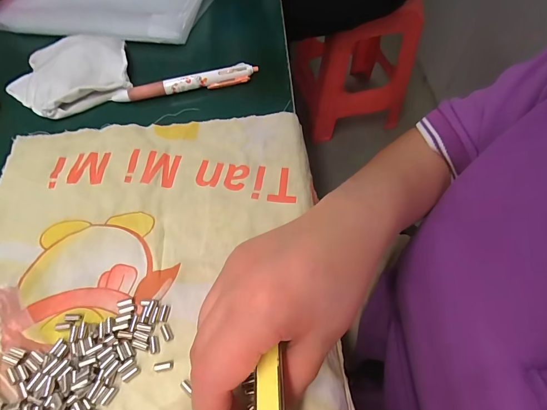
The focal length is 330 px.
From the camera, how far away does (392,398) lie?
295mm

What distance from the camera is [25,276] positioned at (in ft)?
0.77

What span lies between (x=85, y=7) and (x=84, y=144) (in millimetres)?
190

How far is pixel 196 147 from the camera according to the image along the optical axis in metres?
0.29

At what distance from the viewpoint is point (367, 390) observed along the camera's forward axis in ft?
1.06

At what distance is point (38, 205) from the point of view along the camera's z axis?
0.873 ft

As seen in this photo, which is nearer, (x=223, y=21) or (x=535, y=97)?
(x=535, y=97)

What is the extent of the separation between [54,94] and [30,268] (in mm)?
172

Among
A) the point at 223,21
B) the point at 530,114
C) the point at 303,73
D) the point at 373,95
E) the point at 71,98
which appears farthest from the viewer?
the point at 373,95

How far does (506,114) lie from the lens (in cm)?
23.4

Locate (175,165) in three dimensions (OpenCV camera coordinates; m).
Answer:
(-0.084, -0.034, 0.285)

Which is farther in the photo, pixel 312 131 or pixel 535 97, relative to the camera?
pixel 312 131

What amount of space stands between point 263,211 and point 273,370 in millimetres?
125

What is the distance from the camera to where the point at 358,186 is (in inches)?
8.52

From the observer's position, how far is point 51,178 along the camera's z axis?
0.28 metres

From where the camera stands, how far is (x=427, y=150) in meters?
0.27

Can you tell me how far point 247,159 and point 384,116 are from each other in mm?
1110

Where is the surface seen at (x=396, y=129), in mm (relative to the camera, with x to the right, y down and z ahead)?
(497, -304, 1337)

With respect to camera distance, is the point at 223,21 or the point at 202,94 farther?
the point at 223,21

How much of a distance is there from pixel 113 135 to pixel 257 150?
0.435 feet

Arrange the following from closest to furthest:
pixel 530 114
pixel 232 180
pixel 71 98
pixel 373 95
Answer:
pixel 530 114 < pixel 232 180 < pixel 71 98 < pixel 373 95

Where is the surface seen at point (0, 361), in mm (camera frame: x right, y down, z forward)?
(-166, 95, 202)
